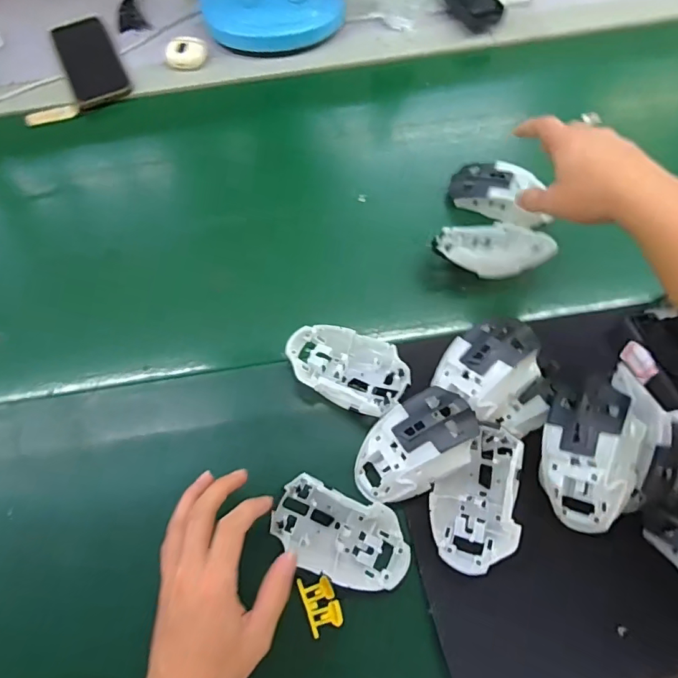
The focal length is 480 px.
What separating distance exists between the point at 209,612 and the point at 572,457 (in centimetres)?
29.6

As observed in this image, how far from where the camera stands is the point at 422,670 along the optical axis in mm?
388

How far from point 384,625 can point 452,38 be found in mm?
700

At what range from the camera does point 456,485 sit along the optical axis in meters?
0.426

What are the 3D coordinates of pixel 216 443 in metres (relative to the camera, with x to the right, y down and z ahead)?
(-0.128, 0.108, 0.483)

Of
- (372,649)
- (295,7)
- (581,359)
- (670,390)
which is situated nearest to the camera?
(670,390)

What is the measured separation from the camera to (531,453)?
1.422 ft

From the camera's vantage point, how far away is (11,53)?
0.647m

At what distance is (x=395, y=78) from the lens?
2.375ft

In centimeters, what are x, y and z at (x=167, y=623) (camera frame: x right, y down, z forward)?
(-11.4, 18.9, 30.8)

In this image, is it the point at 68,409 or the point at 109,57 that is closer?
the point at 68,409

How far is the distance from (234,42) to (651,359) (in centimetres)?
60.3

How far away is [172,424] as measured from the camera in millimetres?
466

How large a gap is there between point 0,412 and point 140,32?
21.81 inches

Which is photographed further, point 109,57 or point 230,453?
point 109,57

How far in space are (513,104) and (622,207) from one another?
0.510m

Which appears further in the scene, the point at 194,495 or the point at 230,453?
the point at 230,453

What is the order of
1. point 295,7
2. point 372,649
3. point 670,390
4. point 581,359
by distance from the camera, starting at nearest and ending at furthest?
point 670,390, point 372,649, point 581,359, point 295,7

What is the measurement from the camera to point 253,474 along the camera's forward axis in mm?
488

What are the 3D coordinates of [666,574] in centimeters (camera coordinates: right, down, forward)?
(25.9, 18.8, 40.8)

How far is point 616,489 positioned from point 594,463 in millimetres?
23

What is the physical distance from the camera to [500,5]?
641mm

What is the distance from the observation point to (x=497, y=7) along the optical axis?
642mm
